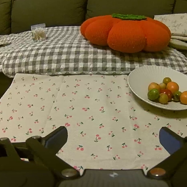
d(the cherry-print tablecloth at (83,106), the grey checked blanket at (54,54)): 9.5in
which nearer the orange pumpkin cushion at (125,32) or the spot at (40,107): The spot at (40,107)
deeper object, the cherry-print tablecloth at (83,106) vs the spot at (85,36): The spot at (85,36)
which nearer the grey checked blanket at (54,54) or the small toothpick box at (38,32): The grey checked blanket
